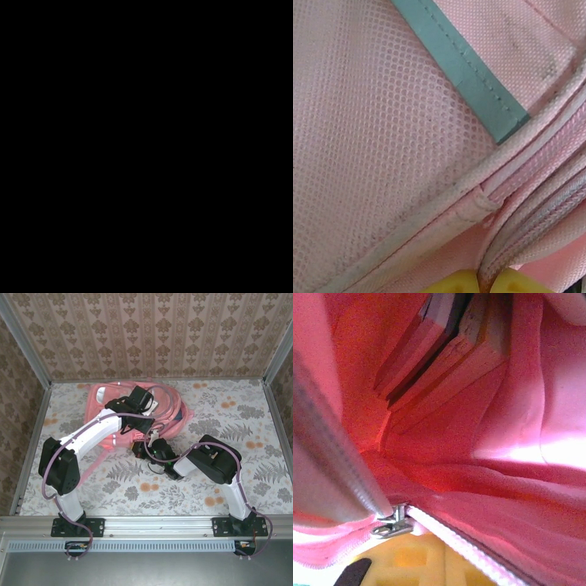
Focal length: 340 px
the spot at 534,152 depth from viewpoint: 3 in
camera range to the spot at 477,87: 3 in
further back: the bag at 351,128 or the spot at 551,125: the bag at 351,128
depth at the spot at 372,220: 4 in
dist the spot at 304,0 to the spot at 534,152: 4 in
